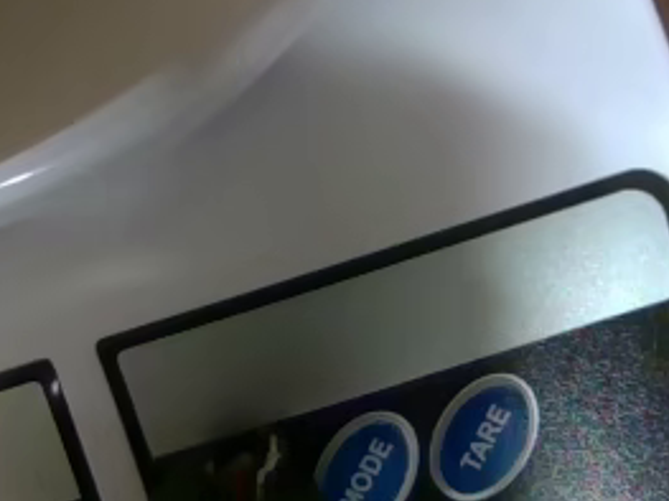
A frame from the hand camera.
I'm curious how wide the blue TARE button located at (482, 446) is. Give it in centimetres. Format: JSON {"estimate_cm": 1.1}
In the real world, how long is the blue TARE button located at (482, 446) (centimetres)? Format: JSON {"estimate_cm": 1.5}
